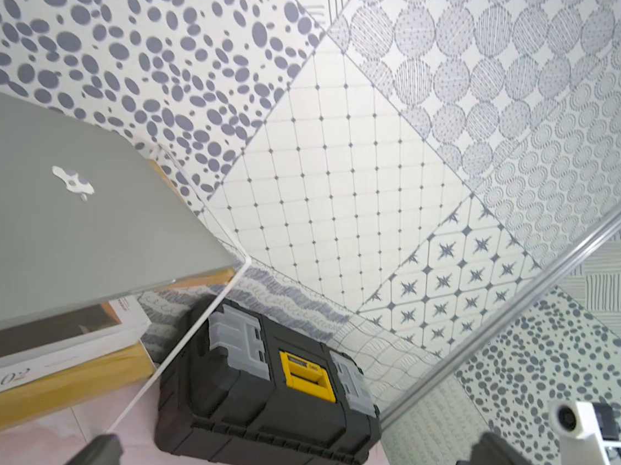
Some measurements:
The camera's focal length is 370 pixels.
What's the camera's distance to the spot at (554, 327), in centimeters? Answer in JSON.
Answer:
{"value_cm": 90.2}
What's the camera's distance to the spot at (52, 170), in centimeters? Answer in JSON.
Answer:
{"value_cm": 28.3}
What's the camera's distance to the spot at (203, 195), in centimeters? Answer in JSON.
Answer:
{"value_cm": 58.4}
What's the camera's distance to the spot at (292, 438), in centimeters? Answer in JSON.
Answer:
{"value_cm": 62.3}
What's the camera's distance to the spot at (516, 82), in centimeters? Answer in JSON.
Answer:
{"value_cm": 63.8}
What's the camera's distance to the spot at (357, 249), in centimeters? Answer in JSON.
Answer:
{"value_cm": 73.1}
